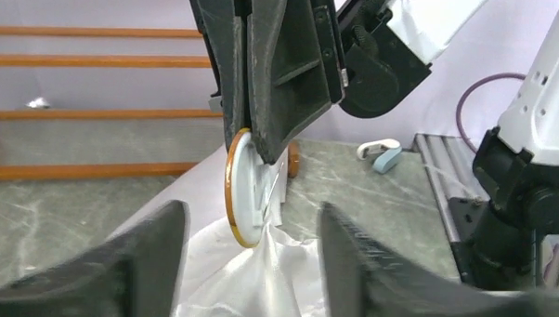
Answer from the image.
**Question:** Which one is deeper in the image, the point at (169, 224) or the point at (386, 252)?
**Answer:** The point at (169, 224) lies farther out.

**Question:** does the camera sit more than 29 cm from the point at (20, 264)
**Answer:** Yes.

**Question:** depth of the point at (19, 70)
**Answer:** Estimated at 68.9 cm.

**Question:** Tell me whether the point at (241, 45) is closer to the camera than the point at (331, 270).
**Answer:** No.

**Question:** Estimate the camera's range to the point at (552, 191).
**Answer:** 36.9 cm.

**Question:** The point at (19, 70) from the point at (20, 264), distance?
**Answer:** That's roughly 43.0 cm.

